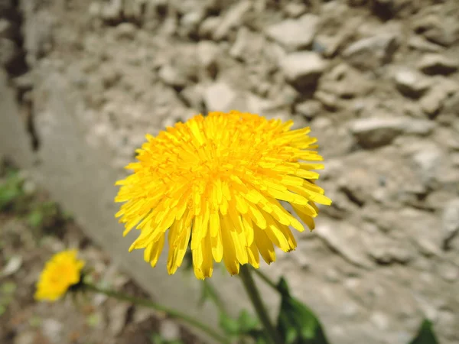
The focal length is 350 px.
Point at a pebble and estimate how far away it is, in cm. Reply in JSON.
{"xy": [372, 51], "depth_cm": 11.1}
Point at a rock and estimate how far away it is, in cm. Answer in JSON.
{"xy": [386, 129], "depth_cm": 11.4}
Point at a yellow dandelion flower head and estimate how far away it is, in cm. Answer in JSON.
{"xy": [222, 190], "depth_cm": 7.6}
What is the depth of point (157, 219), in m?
0.075
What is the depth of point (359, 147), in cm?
12.2
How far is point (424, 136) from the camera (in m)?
0.109
